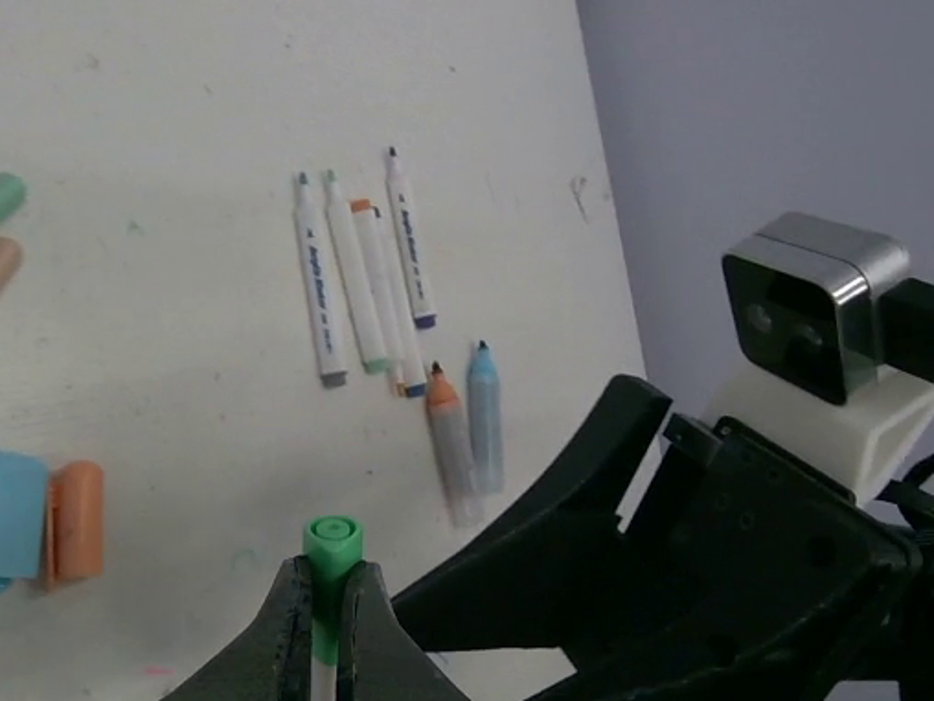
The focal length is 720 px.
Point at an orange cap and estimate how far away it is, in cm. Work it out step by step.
Pixel: (76, 541)
Endpoints: (74, 462), (74, 578)
Apparent span = 578 − 462 = 116 px
Actual span ≈ 3.9 cm
Distance = focal length × actual span / apparent span = 720 × 3.9 / 116 = 24.2 cm
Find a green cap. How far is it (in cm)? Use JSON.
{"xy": [333, 538], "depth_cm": 13.9}
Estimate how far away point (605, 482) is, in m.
0.228
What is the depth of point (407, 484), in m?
0.414
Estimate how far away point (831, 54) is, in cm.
64.1
